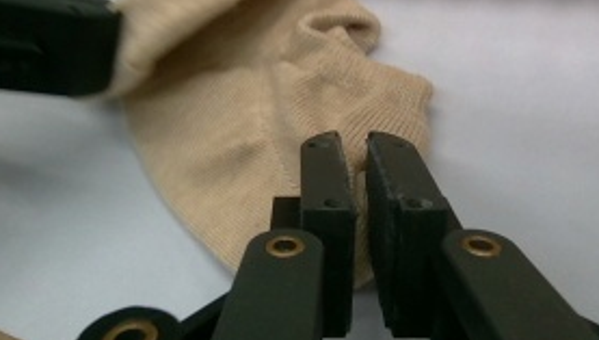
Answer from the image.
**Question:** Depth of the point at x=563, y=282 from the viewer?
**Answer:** approx. 0.097 m

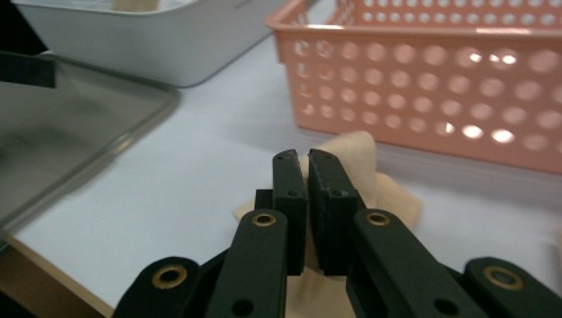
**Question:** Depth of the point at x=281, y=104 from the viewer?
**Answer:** approx. 0.260 m

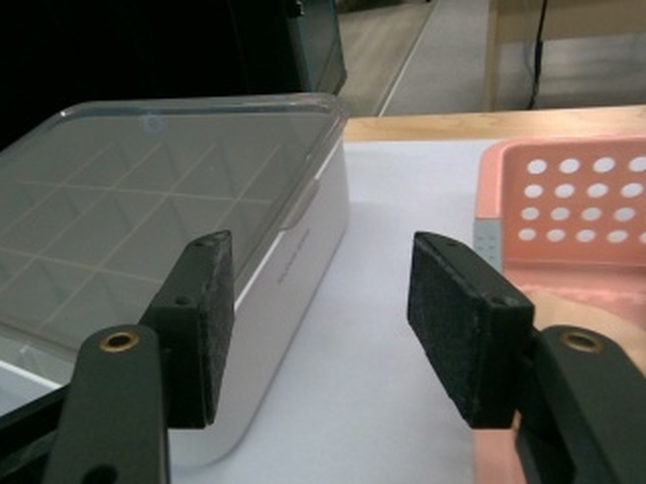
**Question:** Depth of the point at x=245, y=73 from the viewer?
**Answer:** approx. 1.340 m

